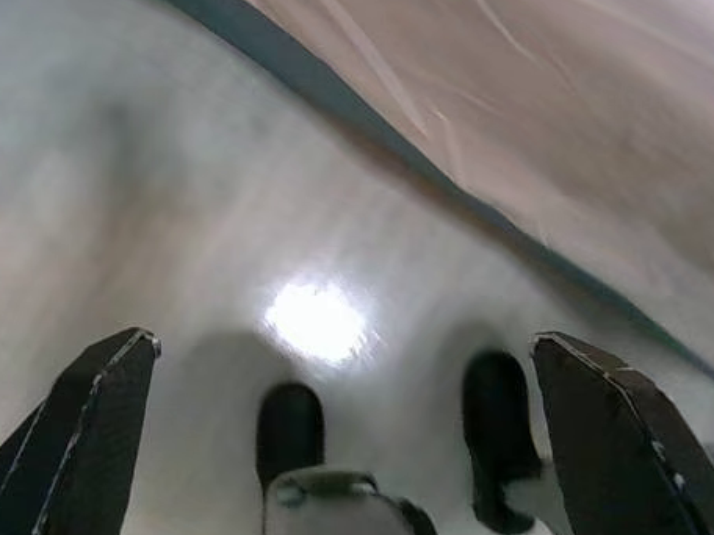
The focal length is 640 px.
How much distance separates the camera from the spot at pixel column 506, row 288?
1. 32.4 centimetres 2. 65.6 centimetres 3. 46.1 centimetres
2.
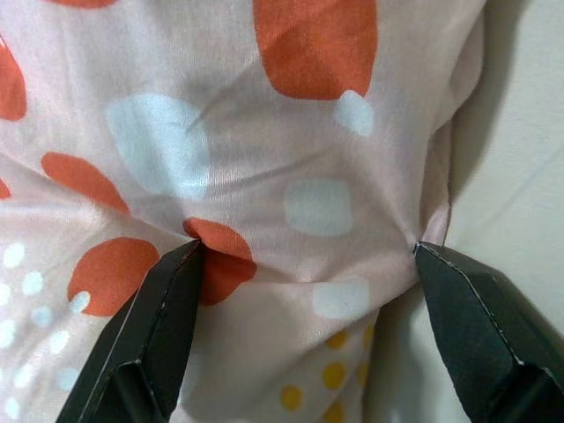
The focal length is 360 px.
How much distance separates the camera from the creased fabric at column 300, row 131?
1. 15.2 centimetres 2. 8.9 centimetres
2.
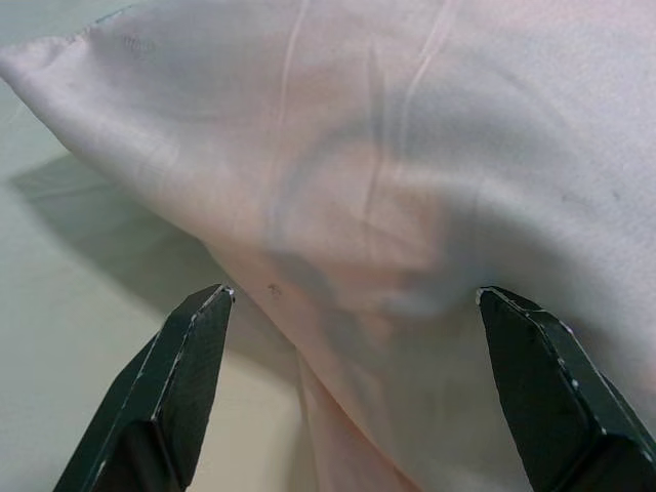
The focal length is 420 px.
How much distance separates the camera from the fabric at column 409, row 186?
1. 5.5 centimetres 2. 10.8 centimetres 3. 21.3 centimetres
2.
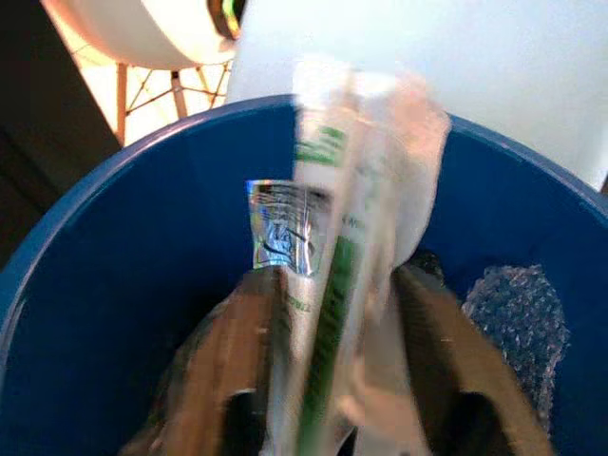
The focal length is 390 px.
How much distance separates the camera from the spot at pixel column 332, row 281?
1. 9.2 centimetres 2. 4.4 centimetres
1.
